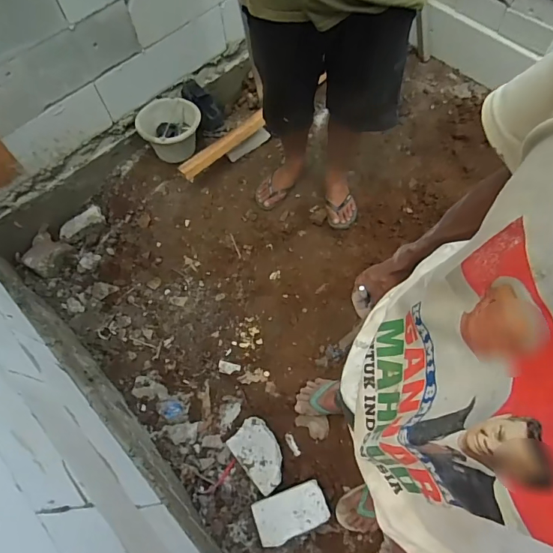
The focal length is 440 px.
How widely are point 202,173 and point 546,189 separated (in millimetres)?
1685

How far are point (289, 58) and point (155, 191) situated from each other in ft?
2.791

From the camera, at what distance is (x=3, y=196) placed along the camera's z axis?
1.655 meters

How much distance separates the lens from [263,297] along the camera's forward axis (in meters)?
1.637

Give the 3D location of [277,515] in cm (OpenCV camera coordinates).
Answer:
(0.3, 65.3, 119.0)

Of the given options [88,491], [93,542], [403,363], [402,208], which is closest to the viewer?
[403,363]

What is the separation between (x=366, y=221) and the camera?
164.4cm

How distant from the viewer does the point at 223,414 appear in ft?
4.821

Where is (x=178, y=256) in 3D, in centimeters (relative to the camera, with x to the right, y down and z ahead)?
(-39.8, -8.1, 177.7)

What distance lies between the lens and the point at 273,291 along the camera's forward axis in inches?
64.30

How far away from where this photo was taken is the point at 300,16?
3.143 ft

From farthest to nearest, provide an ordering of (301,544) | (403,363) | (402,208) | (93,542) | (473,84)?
(473,84) > (402,208) > (301,544) > (93,542) > (403,363)

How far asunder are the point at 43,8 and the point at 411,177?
136.7 cm

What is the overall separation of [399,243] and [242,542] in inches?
42.81

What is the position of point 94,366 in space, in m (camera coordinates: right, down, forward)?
(-0.626, 0.310, 1.496)

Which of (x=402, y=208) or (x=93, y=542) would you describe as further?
(x=402, y=208)

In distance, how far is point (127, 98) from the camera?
176.9cm

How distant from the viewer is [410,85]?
1838 mm

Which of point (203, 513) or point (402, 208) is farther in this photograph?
point (402, 208)

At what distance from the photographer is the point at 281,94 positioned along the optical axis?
4.580ft

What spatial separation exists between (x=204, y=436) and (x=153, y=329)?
44.6cm

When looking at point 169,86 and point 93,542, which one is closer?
point 93,542

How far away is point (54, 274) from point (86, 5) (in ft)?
3.306
